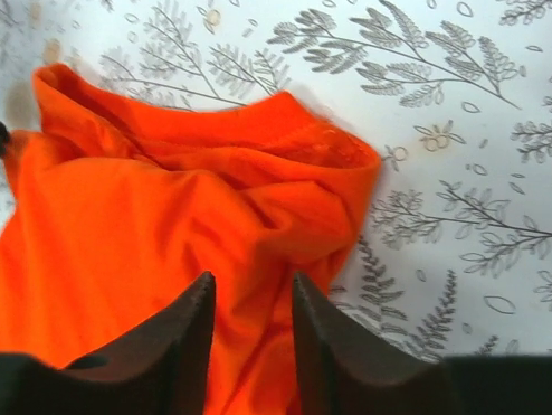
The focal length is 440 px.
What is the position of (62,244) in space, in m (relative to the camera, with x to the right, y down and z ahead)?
(-0.107, 0.018, 0.214)

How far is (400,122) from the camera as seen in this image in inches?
7.19

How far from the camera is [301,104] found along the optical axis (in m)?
0.199

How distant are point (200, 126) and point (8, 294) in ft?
0.498

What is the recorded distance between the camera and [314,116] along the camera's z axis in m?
0.198

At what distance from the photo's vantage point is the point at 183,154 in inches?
8.70

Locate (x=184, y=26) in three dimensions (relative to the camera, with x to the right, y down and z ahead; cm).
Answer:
(-5.0, -9.9, 24.1)

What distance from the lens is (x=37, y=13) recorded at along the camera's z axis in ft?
1.029

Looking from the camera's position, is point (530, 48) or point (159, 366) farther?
point (530, 48)

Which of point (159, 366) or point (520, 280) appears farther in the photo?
point (520, 280)

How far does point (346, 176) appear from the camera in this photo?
17.4 centimetres

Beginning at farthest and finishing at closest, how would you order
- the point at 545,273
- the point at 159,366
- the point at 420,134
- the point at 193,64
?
the point at 193,64
the point at 420,134
the point at 545,273
the point at 159,366

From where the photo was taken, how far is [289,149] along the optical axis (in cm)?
19.3

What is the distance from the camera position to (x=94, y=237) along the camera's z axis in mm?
202

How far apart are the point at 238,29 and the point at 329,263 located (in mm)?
126

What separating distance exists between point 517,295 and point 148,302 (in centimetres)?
14.6

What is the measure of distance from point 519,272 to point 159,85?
0.664ft

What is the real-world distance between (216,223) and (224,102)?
81mm

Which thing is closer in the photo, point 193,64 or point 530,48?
point 530,48

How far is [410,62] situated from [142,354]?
15.4cm

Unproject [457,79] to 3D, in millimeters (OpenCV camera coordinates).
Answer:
(69, -48, 172)

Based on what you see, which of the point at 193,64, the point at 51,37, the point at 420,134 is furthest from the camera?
the point at 51,37

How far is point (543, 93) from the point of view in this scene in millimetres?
158
